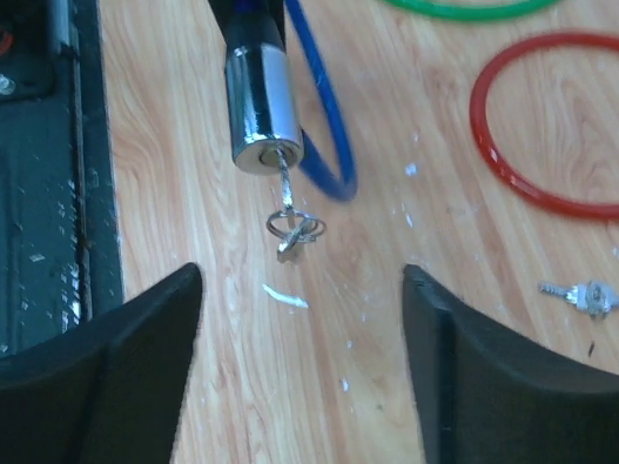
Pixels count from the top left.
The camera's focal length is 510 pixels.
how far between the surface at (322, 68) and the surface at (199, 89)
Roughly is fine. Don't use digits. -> One hundred four millimetres.
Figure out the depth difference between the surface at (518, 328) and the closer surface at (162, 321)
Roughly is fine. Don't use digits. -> Two hundred thirty-eight millimetres.
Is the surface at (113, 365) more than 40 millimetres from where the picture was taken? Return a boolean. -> True
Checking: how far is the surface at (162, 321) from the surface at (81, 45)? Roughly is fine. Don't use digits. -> Four hundred sixteen millimetres.
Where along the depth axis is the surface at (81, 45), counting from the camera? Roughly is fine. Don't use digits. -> Four hundred forty-one millimetres.
